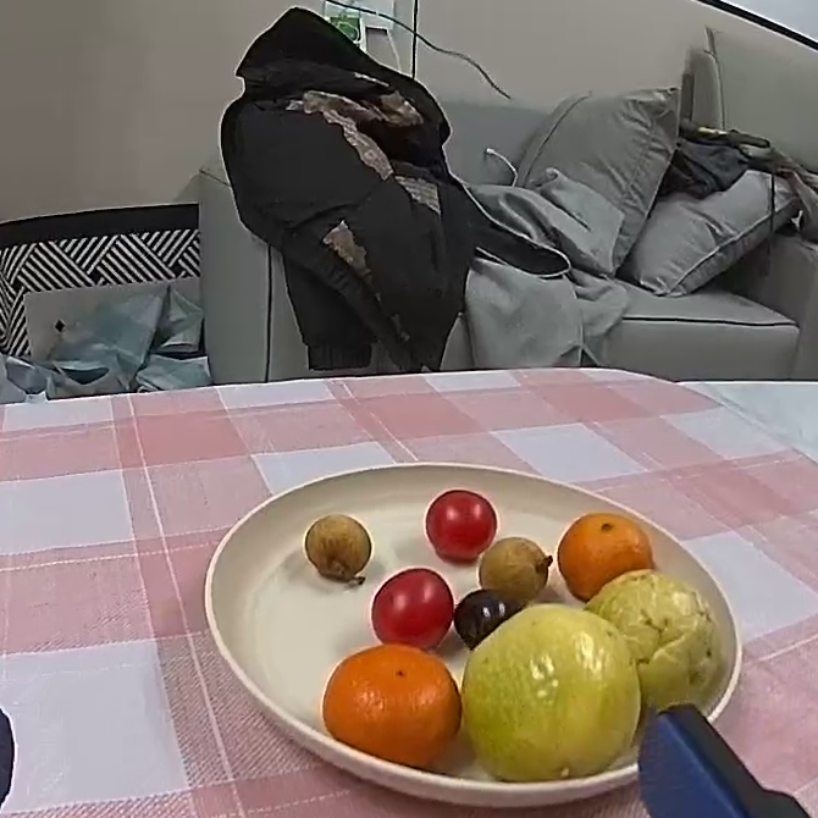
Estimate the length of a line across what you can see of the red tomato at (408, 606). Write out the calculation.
Actual span ~ 2.8 cm
Endpoints: (374, 600), (452, 614)
Span in the image = sqrt((452 - 374)**2 + (614 - 600)**2) = 79 px
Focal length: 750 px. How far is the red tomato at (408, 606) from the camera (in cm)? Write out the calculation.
Depth = focal length * actual span / span in the image = 750 * 2.8 / 79 = 26.6 cm
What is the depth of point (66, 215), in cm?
156.3
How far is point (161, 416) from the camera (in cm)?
46.9
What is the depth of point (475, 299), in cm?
112.3
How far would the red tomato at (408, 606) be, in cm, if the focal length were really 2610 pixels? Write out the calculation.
Depth = focal length * actual span / span in the image = 2610 * 2.8 / 79 = 92.5 cm
